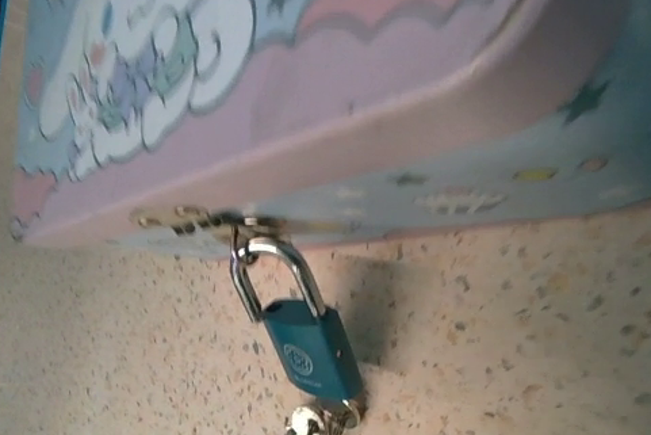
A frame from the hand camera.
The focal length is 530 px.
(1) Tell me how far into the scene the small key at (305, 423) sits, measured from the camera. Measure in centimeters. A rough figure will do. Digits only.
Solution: 16
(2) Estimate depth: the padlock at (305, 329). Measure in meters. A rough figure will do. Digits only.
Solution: 0.13
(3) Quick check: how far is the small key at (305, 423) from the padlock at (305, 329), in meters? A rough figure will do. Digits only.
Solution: 0.04
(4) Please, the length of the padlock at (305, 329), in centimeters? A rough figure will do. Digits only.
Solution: 5
